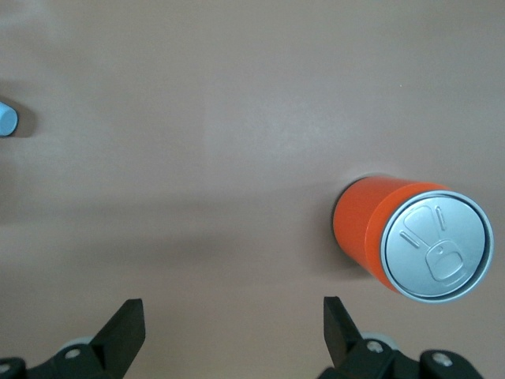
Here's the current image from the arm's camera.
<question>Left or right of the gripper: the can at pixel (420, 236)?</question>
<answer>Right</answer>
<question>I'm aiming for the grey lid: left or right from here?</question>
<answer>Right</answer>
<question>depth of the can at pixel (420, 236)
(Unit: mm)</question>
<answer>429 millimetres</answer>
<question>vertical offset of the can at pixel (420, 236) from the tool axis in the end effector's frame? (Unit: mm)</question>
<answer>Down 35 millimetres</answer>
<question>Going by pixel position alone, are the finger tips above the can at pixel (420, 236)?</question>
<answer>No</answer>
